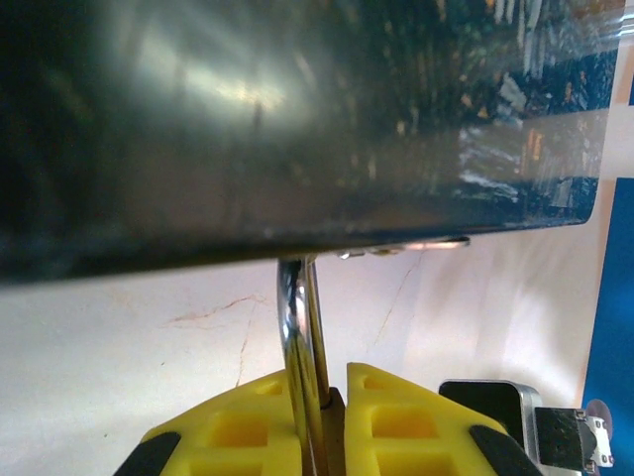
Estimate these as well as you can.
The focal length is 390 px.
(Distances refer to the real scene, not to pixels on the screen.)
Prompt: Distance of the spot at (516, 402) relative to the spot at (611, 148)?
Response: ~55.3 centimetres

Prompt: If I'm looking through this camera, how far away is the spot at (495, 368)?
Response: ~56.8 centimetres

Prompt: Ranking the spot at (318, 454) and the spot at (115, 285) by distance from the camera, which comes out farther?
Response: the spot at (115, 285)

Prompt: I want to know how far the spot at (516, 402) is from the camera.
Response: ~16.4 centimetres

